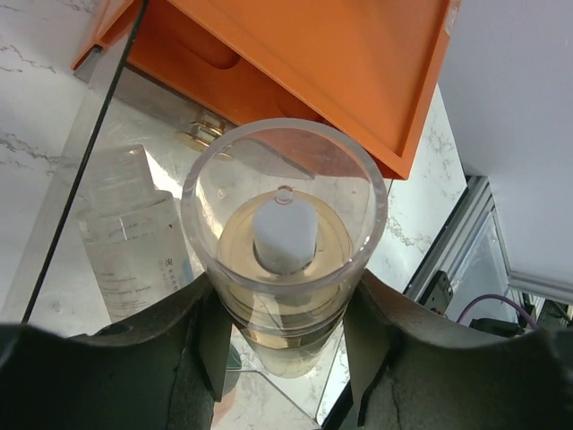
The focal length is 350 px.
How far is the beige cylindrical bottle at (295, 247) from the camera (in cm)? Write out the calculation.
Real size ≈ 5.1 cm
Opposite edges: (183, 193), (359, 278)
Apparent size = √((359 − 183)² + (278 − 193)²) = 195 px
Depth = focal length × real size ÷ apparent size = 350 × 5.1 ÷ 195 = 9.2 cm
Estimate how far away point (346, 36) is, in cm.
16.6
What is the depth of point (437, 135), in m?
0.51
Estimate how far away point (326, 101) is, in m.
0.16
